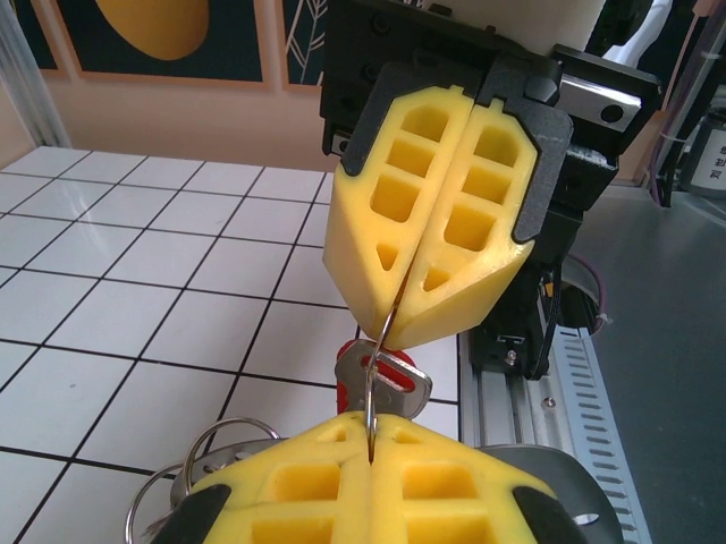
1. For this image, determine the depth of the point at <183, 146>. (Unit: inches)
30.7 inches
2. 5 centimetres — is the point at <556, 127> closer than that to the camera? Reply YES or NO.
NO
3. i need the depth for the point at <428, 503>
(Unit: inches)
2.4 inches
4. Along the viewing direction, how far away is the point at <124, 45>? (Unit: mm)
693 millimetres
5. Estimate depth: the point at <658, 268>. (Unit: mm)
537 millimetres
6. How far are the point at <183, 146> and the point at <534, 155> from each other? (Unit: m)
0.779 metres
